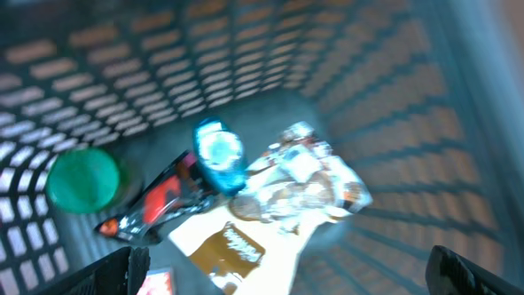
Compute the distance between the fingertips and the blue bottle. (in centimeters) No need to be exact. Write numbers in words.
Nineteen centimetres.
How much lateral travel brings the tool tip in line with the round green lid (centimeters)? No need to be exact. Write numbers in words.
Twenty centimetres to the left.
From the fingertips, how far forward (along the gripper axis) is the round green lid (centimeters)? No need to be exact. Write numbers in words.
Eighteen centimetres.
